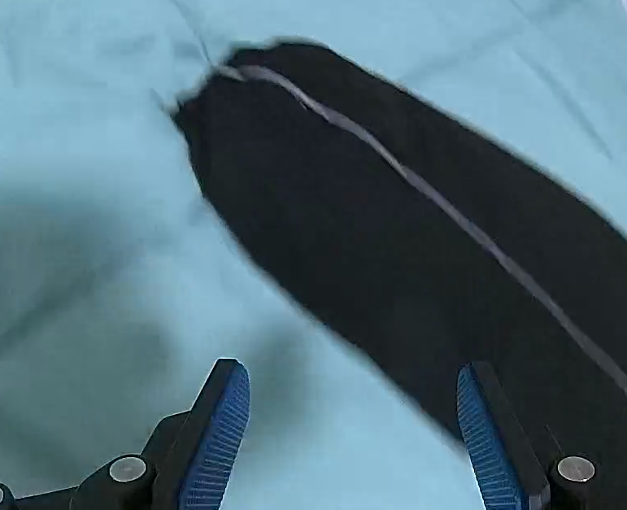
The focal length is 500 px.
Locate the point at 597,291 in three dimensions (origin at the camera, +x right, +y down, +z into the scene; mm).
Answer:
(173, 24, 273)

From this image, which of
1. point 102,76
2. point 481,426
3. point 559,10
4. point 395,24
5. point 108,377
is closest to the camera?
point 481,426

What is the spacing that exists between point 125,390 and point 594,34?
0.664 metres

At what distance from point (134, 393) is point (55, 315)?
0.143 feet

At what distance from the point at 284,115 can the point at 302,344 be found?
10.6cm

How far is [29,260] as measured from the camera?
0.597 feet

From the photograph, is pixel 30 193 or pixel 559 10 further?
pixel 559 10

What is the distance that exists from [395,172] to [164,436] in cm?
18.2

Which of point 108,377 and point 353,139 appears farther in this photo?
point 353,139

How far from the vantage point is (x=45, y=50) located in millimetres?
214

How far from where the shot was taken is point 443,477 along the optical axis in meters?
0.219

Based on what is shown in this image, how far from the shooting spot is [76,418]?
169mm

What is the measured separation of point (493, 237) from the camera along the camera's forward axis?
9.93 inches

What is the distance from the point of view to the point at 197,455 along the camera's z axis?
0.085 metres

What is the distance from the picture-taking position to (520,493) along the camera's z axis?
0.236 feet

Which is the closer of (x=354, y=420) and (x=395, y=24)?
(x=354, y=420)

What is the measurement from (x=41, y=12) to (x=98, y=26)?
3.5 cm

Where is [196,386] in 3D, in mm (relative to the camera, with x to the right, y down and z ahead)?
(-47, 53, 194)

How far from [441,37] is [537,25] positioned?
20.6cm

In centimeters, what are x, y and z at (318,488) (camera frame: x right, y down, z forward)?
(0.1, 9.8, 19.5)

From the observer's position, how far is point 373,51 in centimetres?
32.2

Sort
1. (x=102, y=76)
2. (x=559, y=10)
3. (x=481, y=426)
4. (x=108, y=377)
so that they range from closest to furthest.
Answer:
1. (x=481, y=426)
2. (x=108, y=377)
3. (x=102, y=76)
4. (x=559, y=10)

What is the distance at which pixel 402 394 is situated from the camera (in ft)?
0.742
